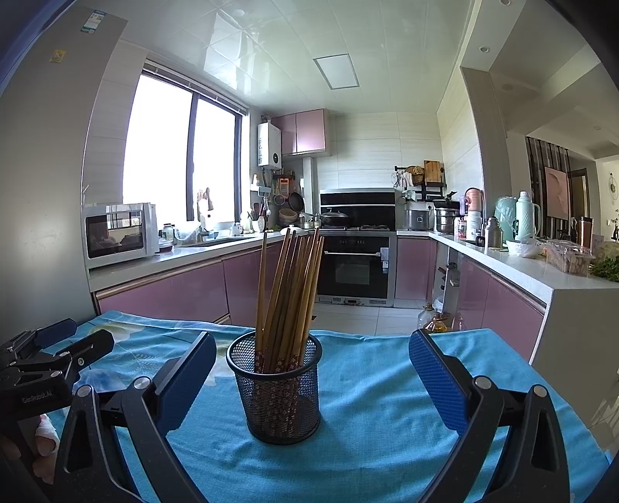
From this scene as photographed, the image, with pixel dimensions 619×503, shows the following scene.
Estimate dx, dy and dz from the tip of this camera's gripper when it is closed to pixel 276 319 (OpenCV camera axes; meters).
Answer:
(-0.037, 0.017, 0.111)

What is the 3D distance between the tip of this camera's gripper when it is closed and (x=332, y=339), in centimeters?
26.6

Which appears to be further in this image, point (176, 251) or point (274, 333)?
point (176, 251)

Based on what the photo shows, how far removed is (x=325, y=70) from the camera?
152.3 cm

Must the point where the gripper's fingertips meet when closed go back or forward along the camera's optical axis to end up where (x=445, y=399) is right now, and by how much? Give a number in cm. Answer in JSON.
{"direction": "back", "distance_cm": 5.8}

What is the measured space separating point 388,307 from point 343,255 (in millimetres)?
703

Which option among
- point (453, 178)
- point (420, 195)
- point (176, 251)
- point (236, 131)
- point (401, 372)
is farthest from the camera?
point (420, 195)

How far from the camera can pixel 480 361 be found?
10.49 inches

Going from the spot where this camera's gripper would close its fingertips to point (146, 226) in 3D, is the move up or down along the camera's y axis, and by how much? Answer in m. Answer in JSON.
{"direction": "up", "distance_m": 0.217}

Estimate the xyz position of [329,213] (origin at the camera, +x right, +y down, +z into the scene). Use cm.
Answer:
(19.9, -58.6, 252.5)

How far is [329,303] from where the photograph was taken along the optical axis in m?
2.499

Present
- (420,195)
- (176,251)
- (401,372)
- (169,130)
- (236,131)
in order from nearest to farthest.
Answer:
(401,372) < (176,251) < (169,130) < (236,131) < (420,195)

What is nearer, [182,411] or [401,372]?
[182,411]

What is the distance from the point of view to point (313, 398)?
0.649ft

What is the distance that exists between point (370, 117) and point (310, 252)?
9.421ft

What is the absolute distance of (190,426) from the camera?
19.0cm

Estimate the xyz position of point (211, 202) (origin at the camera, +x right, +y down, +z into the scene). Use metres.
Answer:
(-0.673, -0.440, 1.458)

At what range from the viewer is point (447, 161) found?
82.34 inches

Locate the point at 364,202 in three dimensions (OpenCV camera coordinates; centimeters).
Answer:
(59.9, -73.1, 256.2)

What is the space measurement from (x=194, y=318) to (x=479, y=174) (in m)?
1.965

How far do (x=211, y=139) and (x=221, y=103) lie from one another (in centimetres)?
39.1

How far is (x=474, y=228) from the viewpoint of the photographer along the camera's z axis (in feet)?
4.347

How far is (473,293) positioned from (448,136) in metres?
1.875

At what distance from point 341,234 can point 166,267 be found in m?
1.761

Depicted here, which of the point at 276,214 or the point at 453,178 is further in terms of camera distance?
the point at 276,214

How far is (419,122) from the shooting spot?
221.8 centimetres

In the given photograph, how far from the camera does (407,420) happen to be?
199 mm
